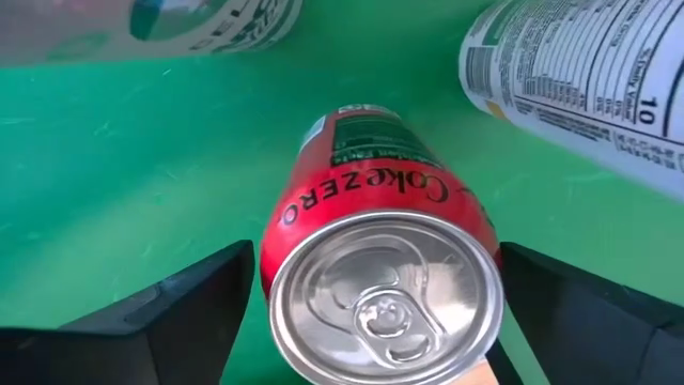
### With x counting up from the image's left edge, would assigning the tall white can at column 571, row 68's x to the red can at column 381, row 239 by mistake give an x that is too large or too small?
Too large.

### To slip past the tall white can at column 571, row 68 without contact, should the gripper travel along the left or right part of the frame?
Left.

